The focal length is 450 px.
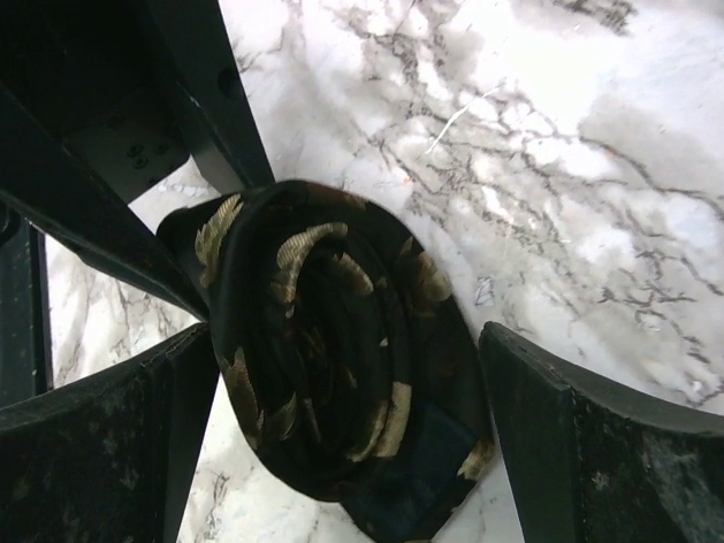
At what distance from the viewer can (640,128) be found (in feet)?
0.536

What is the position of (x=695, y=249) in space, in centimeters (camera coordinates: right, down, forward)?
(10.9, -0.7, 14.5)

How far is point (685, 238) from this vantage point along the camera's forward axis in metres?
0.147

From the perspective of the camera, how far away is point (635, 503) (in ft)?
0.207

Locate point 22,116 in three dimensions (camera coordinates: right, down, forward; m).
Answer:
(-0.080, -0.036, 0.105)

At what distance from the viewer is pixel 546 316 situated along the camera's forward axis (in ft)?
0.530

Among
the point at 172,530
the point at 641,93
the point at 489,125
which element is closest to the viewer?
the point at 172,530

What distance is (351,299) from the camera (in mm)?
141

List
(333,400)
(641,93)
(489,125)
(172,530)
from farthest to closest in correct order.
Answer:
(489,125), (641,93), (333,400), (172,530)

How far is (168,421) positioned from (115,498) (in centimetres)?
2.4

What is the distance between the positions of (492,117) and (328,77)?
0.343ft

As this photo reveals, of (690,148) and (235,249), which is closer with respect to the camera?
(235,249)

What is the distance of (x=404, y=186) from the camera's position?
0.208m

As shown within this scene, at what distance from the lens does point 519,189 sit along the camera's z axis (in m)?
0.180

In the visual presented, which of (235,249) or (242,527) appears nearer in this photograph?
(235,249)

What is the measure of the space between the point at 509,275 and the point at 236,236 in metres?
0.106

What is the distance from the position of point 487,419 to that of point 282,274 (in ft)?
0.295

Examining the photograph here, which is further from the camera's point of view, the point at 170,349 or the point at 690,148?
the point at 690,148

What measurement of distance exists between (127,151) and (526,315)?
15.6cm

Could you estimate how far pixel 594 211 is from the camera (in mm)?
163

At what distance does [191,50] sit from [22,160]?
5.2 centimetres

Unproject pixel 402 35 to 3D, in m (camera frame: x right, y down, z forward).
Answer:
(0.021, -0.124, 0.235)

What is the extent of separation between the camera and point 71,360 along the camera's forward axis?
0.302 meters
